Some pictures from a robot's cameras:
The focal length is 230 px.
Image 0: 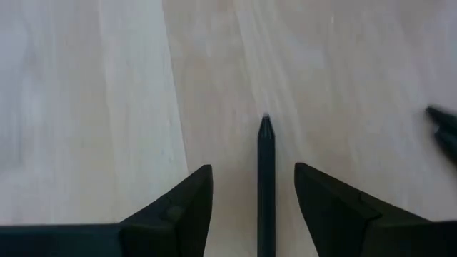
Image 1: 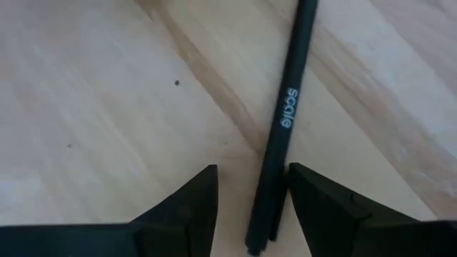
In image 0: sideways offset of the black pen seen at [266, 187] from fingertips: right: 0.010m
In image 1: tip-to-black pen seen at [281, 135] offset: right: 0.014m; up: 0.016m; forward: 0.004m
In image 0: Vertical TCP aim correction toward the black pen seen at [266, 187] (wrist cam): down
